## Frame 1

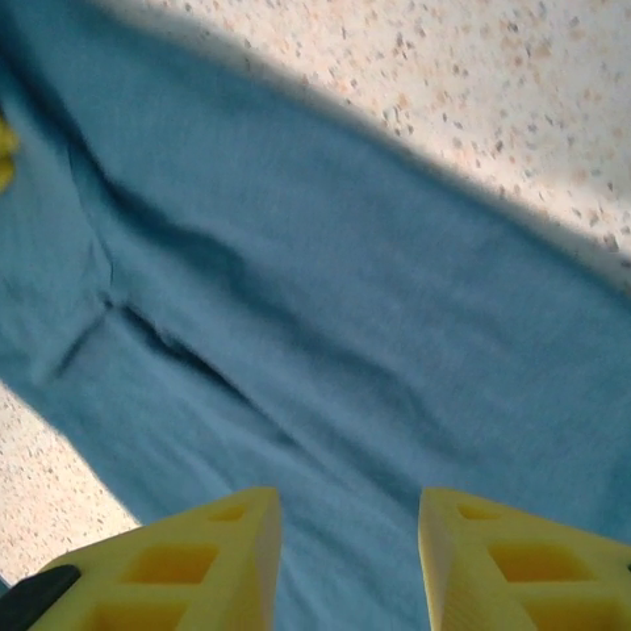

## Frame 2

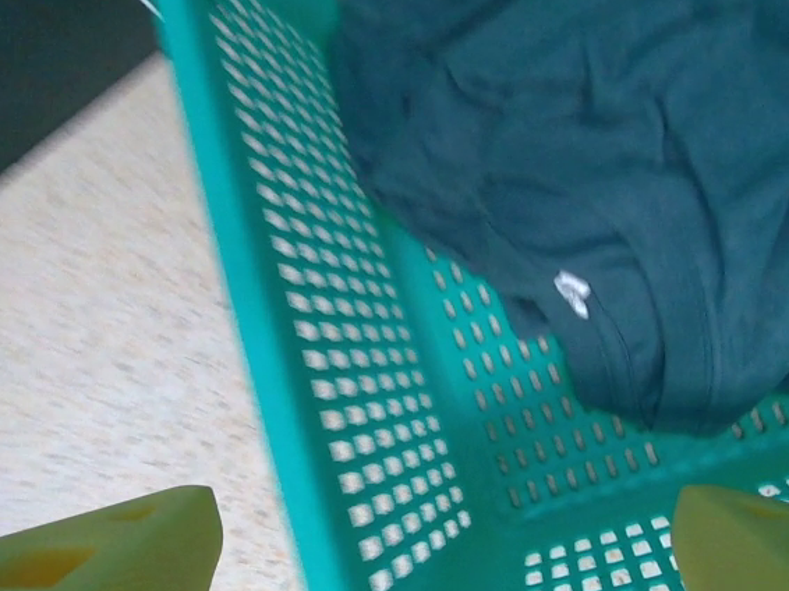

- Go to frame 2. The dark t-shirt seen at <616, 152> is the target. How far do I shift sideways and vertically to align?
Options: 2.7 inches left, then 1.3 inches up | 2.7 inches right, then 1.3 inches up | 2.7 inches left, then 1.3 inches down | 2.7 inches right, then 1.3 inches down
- 2.7 inches right, then 1.3 inches up
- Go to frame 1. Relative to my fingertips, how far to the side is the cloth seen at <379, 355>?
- 0.5 inches right.
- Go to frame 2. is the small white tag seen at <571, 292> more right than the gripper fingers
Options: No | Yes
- Yes
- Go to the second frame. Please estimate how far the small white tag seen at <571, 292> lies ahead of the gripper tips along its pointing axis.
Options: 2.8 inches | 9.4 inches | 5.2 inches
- 5.2 inches
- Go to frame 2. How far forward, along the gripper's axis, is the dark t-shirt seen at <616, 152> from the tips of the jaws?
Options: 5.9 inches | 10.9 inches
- 5.9 inches
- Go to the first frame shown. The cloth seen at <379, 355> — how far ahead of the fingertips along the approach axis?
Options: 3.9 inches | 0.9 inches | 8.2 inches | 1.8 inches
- 3.9 inches
